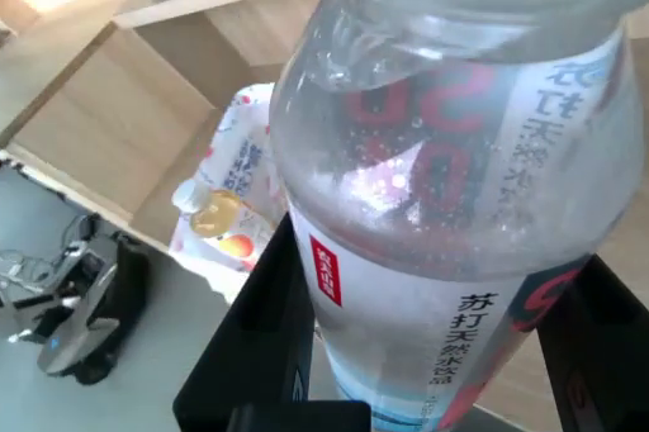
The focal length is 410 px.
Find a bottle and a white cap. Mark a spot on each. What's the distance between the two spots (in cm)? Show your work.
Bottle: pixel (224, 221), depth ≈ 50.0 cm
White cap: pixel (194, 193), depth ≈ 47.6 cm
Offset across the image ≈ 4.2 cm
Depth offset = 50.0 - 47.6 = 2.4 cm
Total distance = √(offset across the image² + depth offset²) = √(4.2² + 2.4²) = 4.8 cm
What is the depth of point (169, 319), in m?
1.72
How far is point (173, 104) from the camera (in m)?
0.92
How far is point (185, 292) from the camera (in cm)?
179.7
